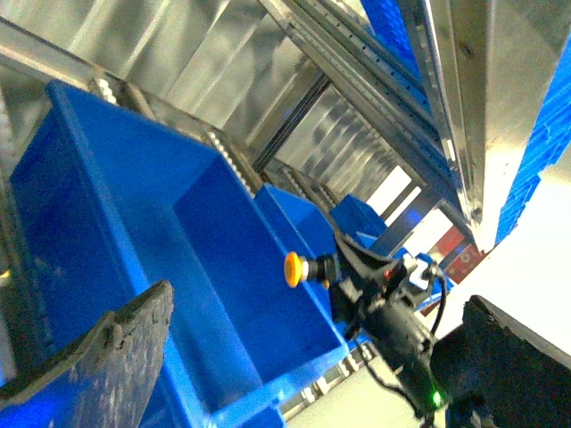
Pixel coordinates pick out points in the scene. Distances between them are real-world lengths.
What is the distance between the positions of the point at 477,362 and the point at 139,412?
8.6cm

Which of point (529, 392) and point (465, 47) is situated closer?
point (529, 392)

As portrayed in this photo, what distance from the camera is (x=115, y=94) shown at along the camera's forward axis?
0.869 meters

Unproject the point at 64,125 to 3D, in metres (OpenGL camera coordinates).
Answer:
(-0.254, 0.108, -0.407)

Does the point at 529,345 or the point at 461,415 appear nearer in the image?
the point at 529,345

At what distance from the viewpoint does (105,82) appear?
84.3 cm

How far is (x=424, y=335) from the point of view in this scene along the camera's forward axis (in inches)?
14.14

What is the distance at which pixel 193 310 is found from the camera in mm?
601

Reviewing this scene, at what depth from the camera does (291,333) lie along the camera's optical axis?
60.5 centimetres

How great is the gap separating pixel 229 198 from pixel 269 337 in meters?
0.269

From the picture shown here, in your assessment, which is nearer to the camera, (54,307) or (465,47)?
(465,47)

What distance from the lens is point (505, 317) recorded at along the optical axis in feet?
0.280

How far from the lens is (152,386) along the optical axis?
86 millimetres

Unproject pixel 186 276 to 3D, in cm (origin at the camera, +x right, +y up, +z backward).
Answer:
(-17.9, -10.5, -64.1)

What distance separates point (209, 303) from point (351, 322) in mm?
322

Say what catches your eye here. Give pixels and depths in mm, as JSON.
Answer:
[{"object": "empty blue box", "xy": [179, 242], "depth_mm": 690}, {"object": "yellow button", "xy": [293, 270], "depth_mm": 393}]

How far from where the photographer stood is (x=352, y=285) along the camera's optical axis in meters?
0.396

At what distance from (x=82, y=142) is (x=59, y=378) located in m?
0.411
